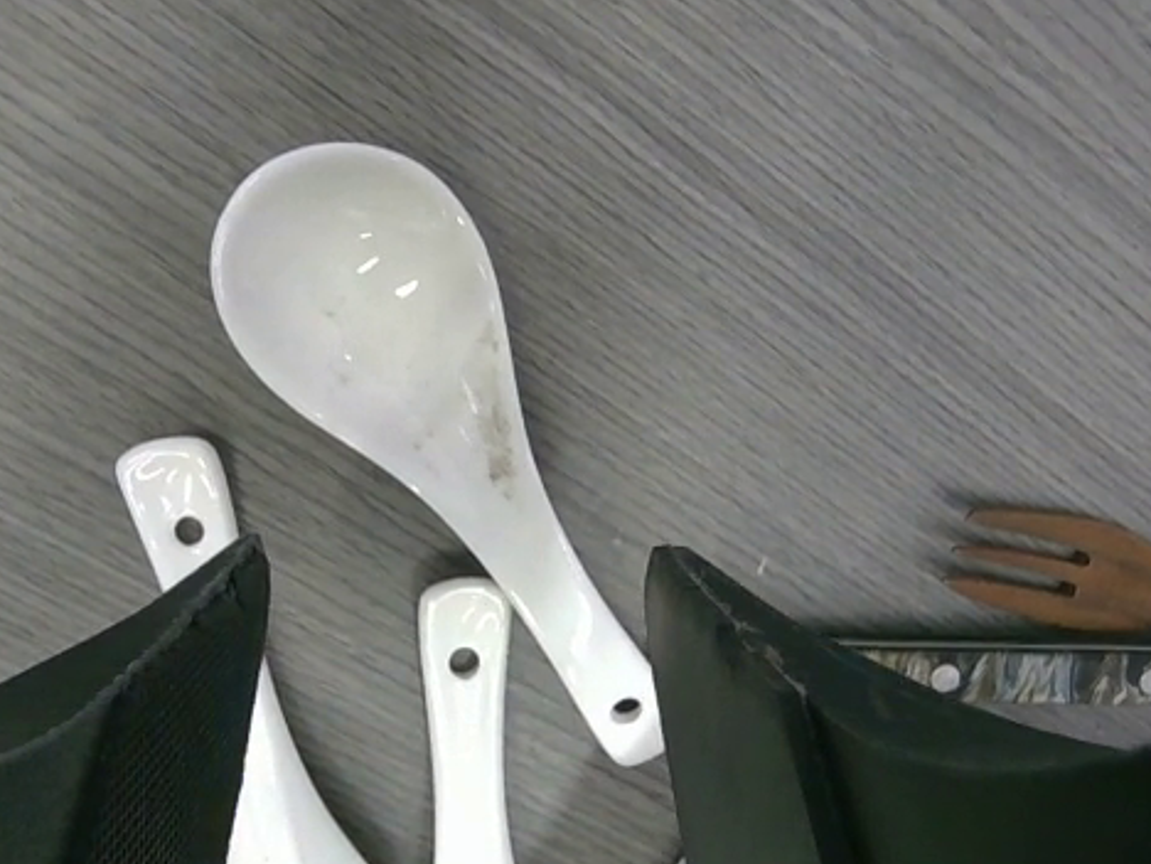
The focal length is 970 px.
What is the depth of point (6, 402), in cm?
16.9
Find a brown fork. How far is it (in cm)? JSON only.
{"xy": [1120, 584], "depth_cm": 20.0}
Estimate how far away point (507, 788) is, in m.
0.20
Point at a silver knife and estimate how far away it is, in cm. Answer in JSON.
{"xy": [989, 670], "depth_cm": 19.4}
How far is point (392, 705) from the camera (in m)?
0.19
